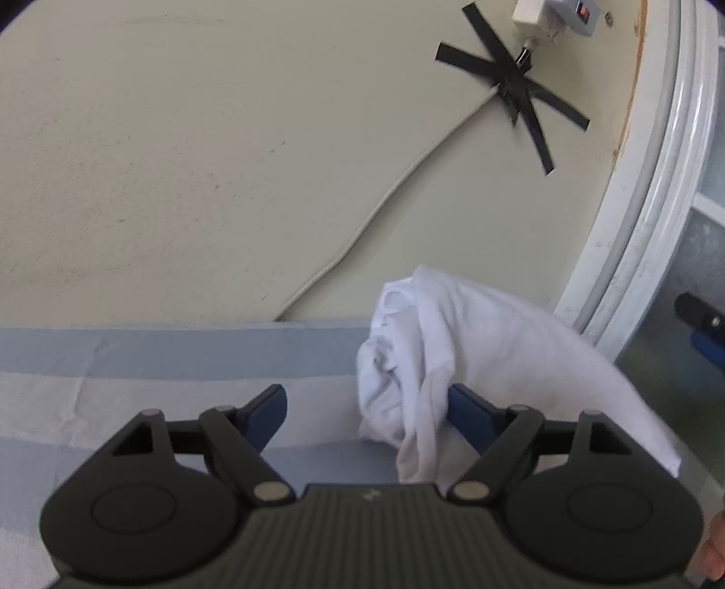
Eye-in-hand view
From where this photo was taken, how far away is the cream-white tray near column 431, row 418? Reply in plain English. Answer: I can't tell, because I don't see any cream-white tray.
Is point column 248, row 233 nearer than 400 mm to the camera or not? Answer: Yes.
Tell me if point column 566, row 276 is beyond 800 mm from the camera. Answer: No.
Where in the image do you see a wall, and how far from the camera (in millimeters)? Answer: column 227, row 159, 196 mm
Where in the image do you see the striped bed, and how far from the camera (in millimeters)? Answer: column 136, row 376, 177 mm
